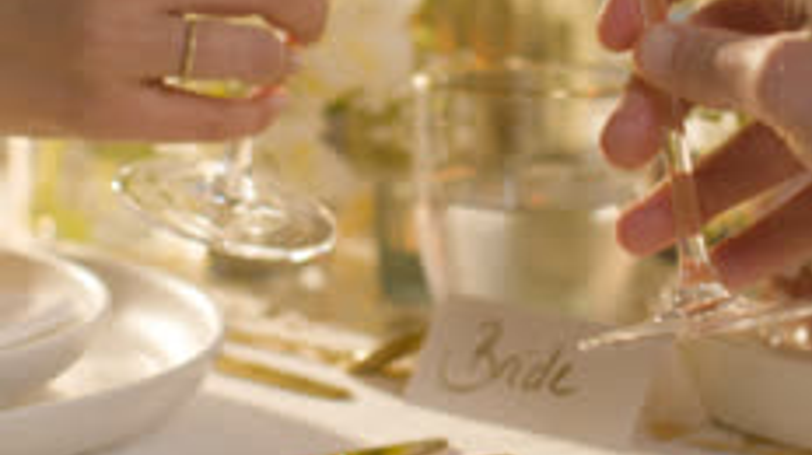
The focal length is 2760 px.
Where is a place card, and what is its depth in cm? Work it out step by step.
Location: (533, 372)
Opposite edges: (421, 351), (666, 379)
Size in the image = sqrt((666 - 421)^2 + (379 - 351)^2) = 247 px
Real size ≈ 7.0 cm
Distance = focal length * real size / size in the image = 2760 * 7.0 / 247 = 78.2 cm
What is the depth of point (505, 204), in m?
0.83
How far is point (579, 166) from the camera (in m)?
0.83
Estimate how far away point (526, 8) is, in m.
1.07
